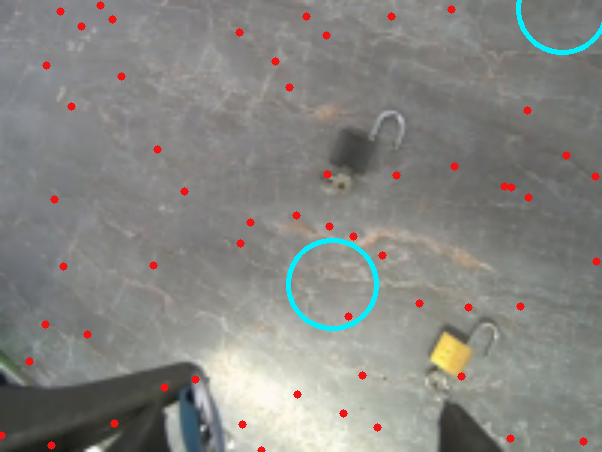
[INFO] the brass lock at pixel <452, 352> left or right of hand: right
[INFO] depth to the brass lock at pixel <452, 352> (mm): 284
